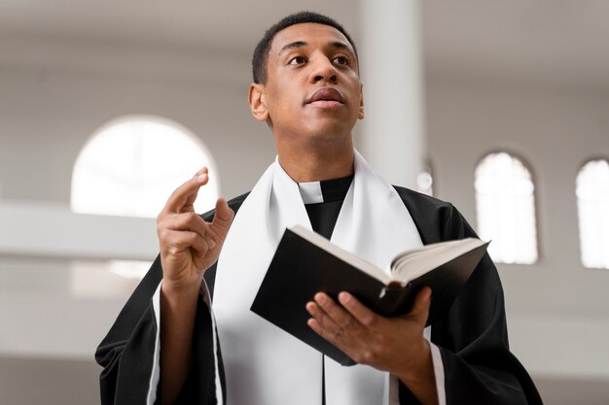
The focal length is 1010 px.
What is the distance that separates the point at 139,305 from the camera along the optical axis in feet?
10.0

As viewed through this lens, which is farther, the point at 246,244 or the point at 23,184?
the point at 23,184

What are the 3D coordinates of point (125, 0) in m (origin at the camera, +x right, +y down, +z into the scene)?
(-2.33, -2.64, 13.17)

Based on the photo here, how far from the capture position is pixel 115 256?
990 cm

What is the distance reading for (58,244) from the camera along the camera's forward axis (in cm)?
981

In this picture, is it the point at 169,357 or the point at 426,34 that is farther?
the point at 426,34

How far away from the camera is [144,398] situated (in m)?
2.66

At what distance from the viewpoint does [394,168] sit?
9.02 metres

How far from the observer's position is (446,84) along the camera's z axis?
15.4m

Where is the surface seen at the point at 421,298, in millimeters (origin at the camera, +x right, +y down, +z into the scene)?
(270, 222, 2320)

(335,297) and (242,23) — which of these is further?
(242,23)

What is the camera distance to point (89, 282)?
44.8 feet

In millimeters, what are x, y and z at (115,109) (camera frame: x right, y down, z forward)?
(-2644, -1305, 14094)

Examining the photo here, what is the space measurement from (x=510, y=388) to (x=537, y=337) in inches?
339

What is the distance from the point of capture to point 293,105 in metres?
3.09

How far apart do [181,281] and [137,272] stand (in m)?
11.2

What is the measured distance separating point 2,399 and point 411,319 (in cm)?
1029

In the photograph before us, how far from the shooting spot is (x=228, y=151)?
47.1 feet

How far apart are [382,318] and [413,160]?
6.78 m

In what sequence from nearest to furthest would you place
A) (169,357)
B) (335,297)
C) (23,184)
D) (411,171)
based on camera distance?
(335,297) → (169,357) → (411,171) → (23,184)

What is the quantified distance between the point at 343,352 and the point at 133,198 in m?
11.4

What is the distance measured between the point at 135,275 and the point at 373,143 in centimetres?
549

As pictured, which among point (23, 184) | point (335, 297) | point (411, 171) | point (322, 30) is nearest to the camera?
point (335, 297)
